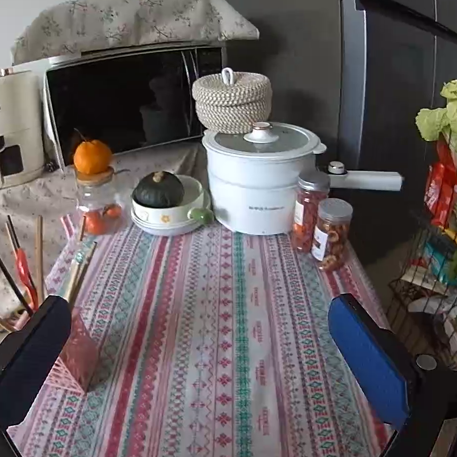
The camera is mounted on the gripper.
(1) In relation to the dark squash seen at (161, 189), is the red jar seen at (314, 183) right or left in the image?
Solution: right
(2) Is the dark squash under 70 mm wide?
Solution: no
(3) Relative to the white electric pot seen at (253, 171), tell me if the dark squash is right or left in the image.
Solution: left
